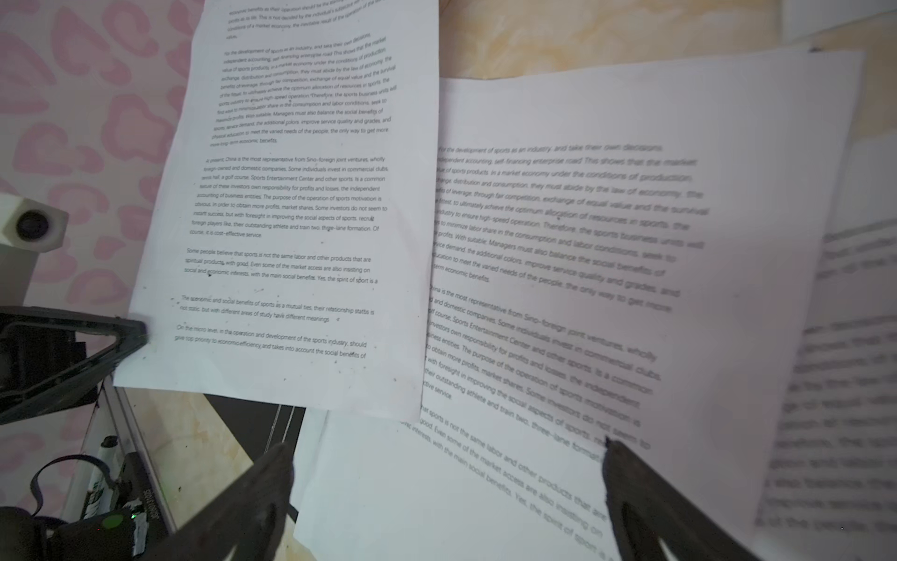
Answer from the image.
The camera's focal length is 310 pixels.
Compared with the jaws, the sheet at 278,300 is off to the left.
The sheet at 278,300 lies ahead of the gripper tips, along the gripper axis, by 12.4 cm.
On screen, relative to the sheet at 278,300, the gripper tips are lower.
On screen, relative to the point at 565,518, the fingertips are higher.
